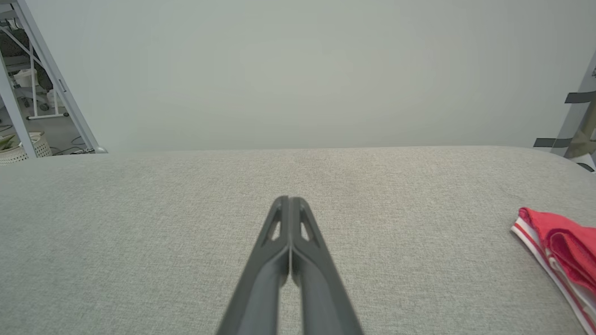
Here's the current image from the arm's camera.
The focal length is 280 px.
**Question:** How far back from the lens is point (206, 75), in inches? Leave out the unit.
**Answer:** 24.9

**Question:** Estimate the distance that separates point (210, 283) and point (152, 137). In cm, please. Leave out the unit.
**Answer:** 65.5

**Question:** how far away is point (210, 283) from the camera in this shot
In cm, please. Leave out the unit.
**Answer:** 23.5

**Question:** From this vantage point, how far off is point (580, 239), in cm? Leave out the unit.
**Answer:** 20.5

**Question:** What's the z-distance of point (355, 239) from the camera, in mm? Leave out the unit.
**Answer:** 272

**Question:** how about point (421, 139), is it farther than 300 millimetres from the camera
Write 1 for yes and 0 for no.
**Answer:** 1

